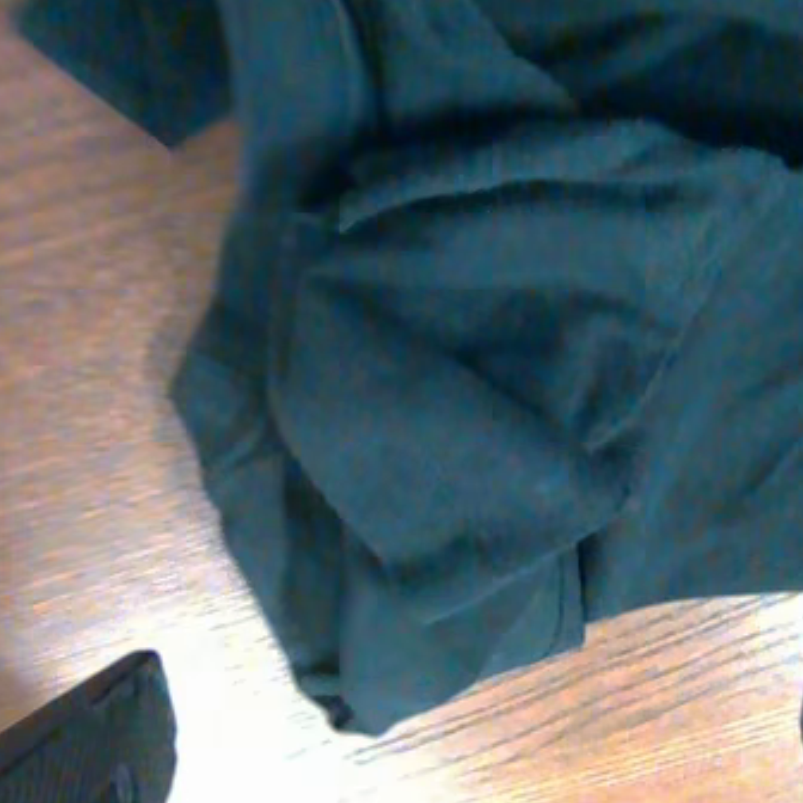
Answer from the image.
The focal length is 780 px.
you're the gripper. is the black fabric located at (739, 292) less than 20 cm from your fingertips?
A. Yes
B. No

A

